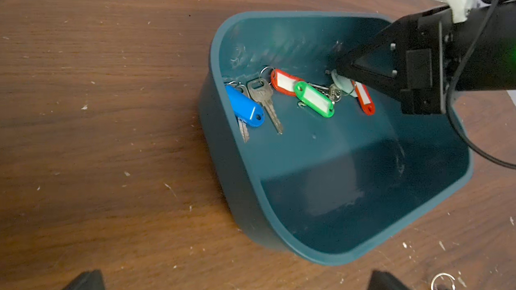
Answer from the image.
> After a forward step of 10 centimeters, would the gripper's fingertips sit short of the red-tagged key seen at <283, 82>? Answer in JSON.
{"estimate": true}
> Which side of the red-tagged key seen at <283, 82> are the gripper jaws on in the image, right or left? Answer in JSON.
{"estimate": "left"}
> Measured from the camera's view, what's the offset of the green-tagged key seen at <307, 94> from the red-tagged key seen at <283, 82> in left/right, up/down and forward/back? [centimetres] Count right and up and forward as positive. Answer in JSON.
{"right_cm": 2.5, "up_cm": -1.1, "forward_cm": 0.3}
